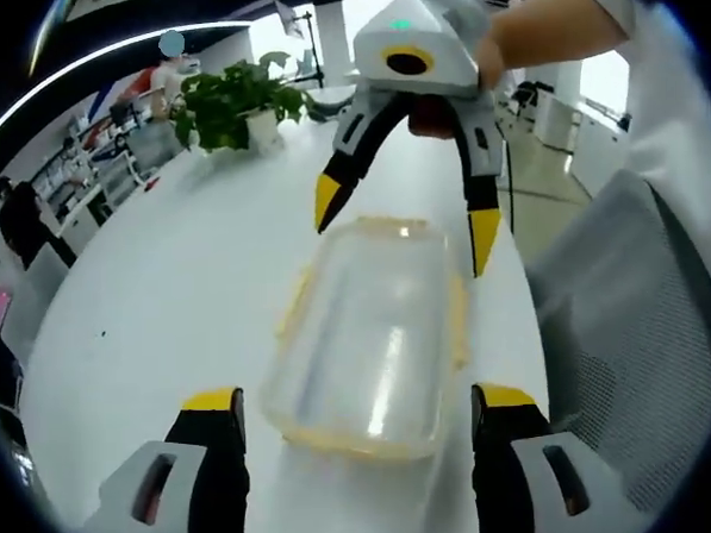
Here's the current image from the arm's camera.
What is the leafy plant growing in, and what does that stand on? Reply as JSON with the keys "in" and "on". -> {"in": "white pot", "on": "white table"}
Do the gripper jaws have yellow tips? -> Yes, they do.
What's the depth of pixel x=547, y=278 in this frame? -> Maybe 23 cm.
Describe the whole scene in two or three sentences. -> A clear plastic container with yellowish clips sits on a white table, with gripper jaws at the bottom of the view and another gripper held above it by a person. A leafy plant in a white pot stands further back on the table. Behind it is a bright office with chairs, desks and a few people.
Looking at this photo, is the lidded container located at x=369, y=331 or the white tabletop located at x=161, y=307 farther from where the picture was taken? -> The white tabletop, it's more distant.
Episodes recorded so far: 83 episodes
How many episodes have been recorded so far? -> 83 episodes
